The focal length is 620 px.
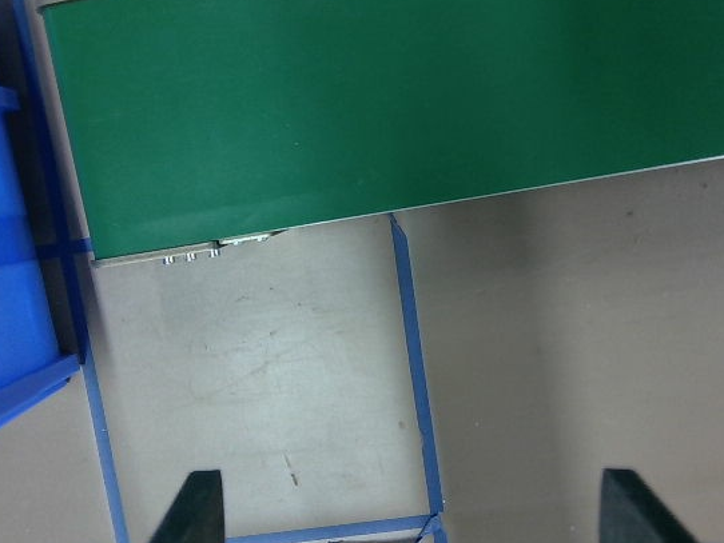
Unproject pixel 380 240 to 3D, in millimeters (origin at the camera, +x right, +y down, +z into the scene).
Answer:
(13, -22, 439)

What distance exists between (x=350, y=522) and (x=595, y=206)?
11.53 inches

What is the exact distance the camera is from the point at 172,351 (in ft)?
1.502

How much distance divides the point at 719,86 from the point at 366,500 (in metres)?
0.363

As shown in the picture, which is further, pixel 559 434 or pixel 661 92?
pixel 559 434

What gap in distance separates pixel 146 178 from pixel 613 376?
1.132ft

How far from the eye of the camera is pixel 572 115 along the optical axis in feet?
1.168

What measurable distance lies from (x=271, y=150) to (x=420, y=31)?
0.110 meters

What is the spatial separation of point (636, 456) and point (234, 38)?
39.7 cm

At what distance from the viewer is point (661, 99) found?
0.353 metres

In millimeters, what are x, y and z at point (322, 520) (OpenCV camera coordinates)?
(-30, 188, 470)

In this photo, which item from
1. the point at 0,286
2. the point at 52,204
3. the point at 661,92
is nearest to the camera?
the point at 661,92

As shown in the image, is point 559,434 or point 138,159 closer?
point 138,159

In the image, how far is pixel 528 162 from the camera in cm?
35.9

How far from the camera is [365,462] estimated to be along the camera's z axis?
0.462 meters

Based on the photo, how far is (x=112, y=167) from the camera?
0.372 meters

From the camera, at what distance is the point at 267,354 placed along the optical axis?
45.5cm

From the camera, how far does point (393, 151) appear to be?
36.3cm

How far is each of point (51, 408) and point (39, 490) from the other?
0.066 metres

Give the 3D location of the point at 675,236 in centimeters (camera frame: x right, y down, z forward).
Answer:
(21.9, -2.4, 42.9)

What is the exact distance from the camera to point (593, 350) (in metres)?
0.443

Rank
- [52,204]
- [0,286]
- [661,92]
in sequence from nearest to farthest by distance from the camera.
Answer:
[661,92] → [0,286] → [52,204]
